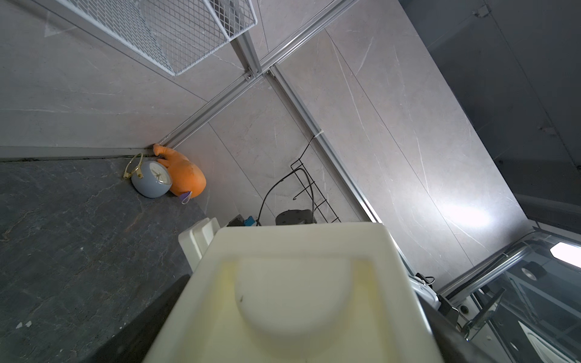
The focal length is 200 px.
Is the surface at (82, 250) more than 20 cm from where the picture was taken?
Answer: yes
How far does the camera sit from the surface at (446, 148) (centimeters)? Use a full sentence.
Answer: The camera is separated from the surface at (446, 148) by 72.1 cm.
The surface at (82, 250) and the surface at (234, 145): distance (centimeters)? Reply in plain English.
Answer: Straight-line distance, the surface at (82, 250) to the surface at (234, 145): 48.6 cm.
